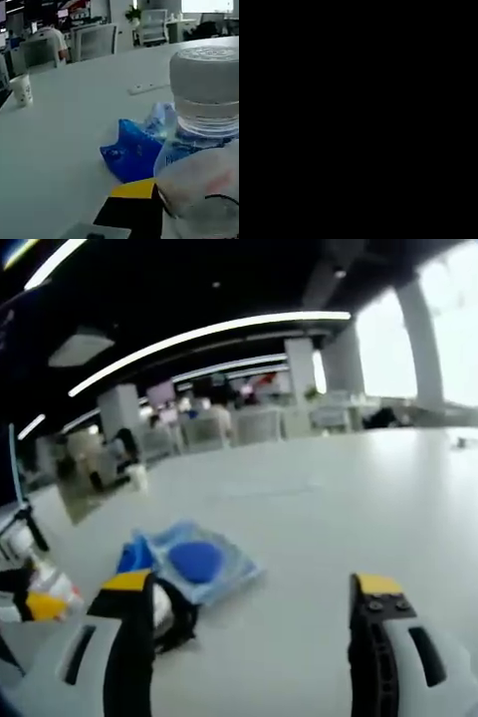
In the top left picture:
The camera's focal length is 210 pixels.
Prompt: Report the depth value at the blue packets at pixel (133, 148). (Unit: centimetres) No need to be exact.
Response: 28 cm

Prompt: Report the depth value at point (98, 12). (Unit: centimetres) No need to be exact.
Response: 540 cm

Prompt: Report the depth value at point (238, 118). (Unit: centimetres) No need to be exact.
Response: 7 cm

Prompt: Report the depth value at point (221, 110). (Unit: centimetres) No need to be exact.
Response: 6 cm

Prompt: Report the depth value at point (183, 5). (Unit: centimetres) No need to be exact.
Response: 390 cm

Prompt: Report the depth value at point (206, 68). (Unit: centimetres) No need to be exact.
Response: 6 cm

